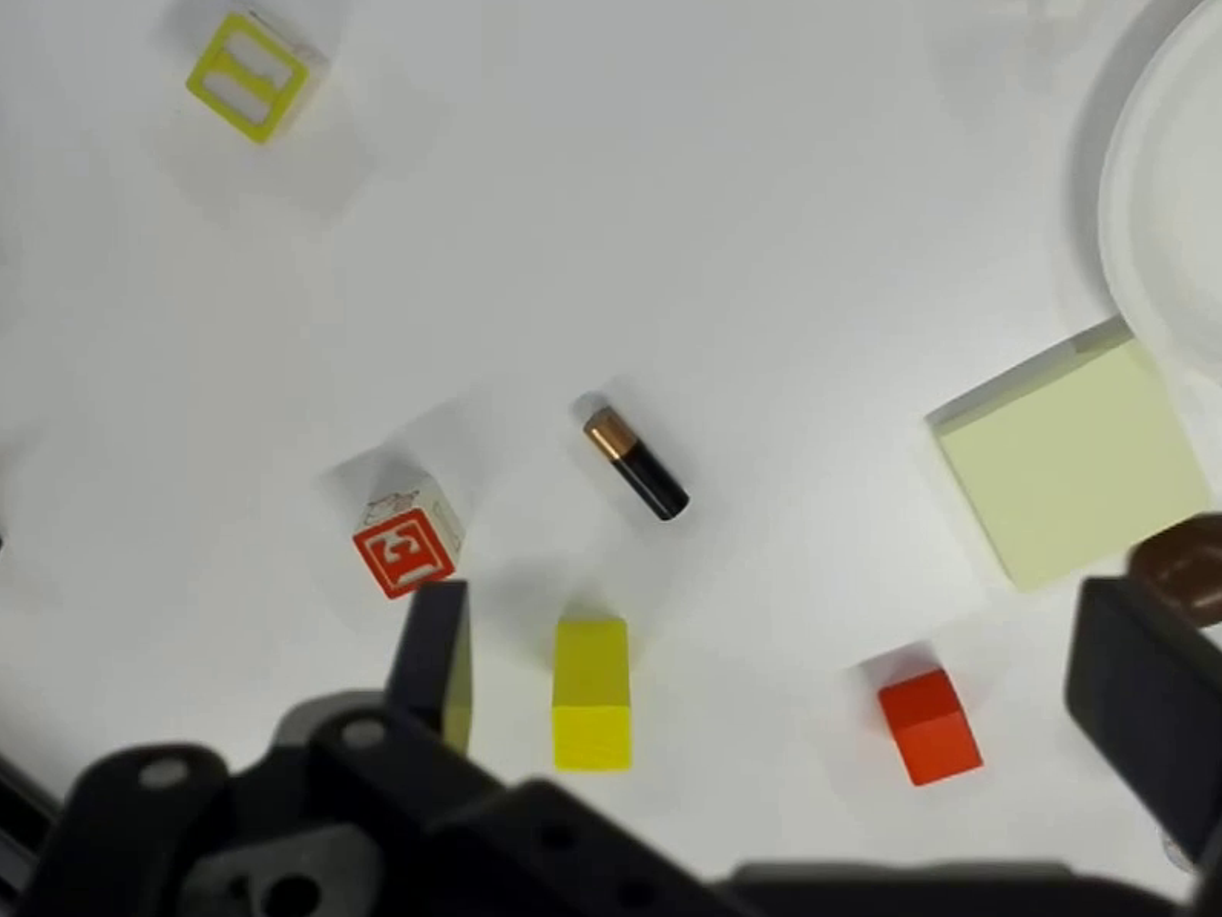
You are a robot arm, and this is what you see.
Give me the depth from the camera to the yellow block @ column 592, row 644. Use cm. That's 43.3 cm.
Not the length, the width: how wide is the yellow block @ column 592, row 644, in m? 0.027 m, roughly.
